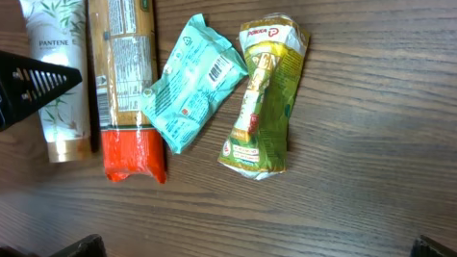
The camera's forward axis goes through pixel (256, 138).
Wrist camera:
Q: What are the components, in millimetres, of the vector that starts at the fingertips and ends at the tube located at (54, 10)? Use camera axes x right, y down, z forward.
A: -238, -186, 270
